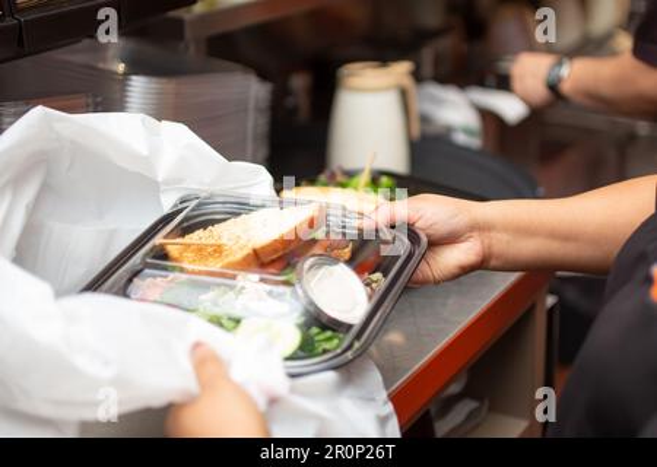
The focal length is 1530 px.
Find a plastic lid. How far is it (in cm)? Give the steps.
Location: (332, 292)
Opposite edges: (304, 260), (359, 321)
Apparent size = sqrt((359 - 304)^2 + (321 - 260)^2) = 82 px
Actual size ≈ 6.4 cm
Depth = focal length * actual size / apparent size = 1530 * 6.4 / 82 = 119.4 cm
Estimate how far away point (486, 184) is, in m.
1.737
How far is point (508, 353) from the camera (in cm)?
168.6
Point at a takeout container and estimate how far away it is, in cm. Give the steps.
Location: (264, 283)
Opposite edges: (110, 263), (402, 289)
Apparent size = sqrt((402 - 110)^2 + (289 - 263)^2) = 293 px
Actual size ≈ 22.8 cm
Depth = focal length * actual size / apparent size = 1530 * 22.8 / 293 = 119.1 cm
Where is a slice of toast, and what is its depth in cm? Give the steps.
Location: (250, 238)
Opposite edges: (170, 259), (323, 216)
Apparent size = sqrt((323 - 170)^2 + (259 - 216)^2) = 159 px
Actual size ≈ 12.8 cm
Depth = focal length * actual size / apparent size = 1530 * 12.8 / 159 = 123.2 cm
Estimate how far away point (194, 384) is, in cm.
108.7
